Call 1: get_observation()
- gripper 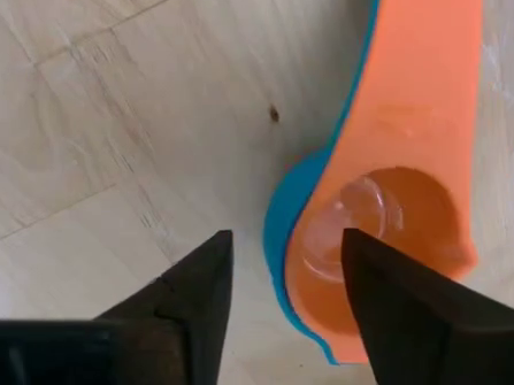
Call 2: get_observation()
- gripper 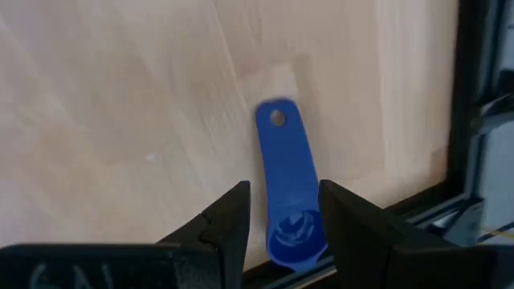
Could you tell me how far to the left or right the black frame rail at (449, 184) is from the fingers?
164 mm right
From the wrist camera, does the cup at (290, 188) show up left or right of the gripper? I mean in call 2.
right
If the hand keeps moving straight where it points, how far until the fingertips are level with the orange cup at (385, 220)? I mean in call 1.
27 mm
